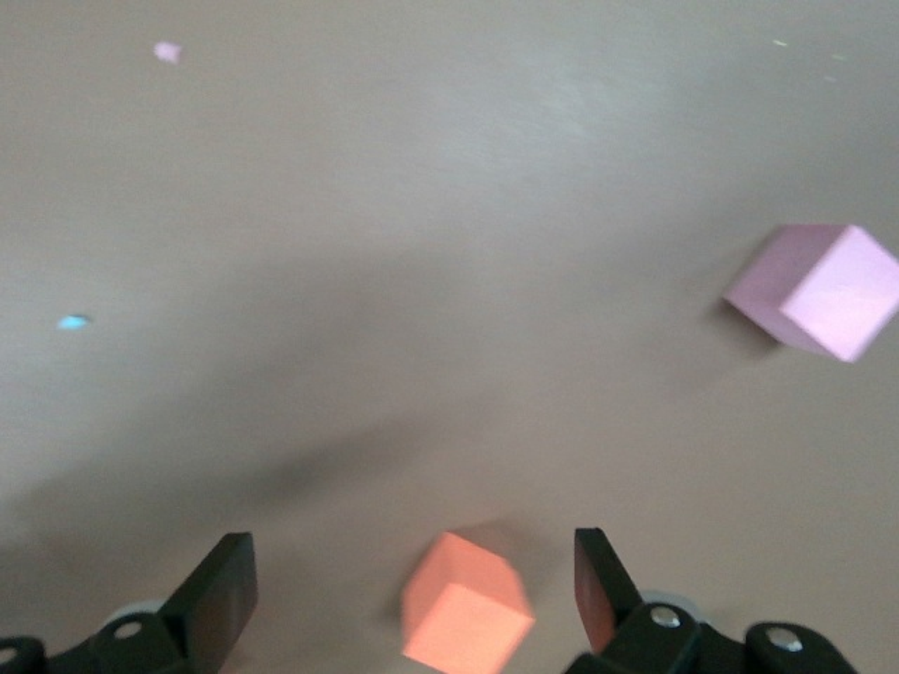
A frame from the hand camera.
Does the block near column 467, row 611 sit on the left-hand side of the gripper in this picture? no
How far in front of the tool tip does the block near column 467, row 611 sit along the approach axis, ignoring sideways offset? 0.164 m ahead.
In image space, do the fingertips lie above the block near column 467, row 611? Yes.
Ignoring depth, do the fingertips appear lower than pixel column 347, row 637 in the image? No.
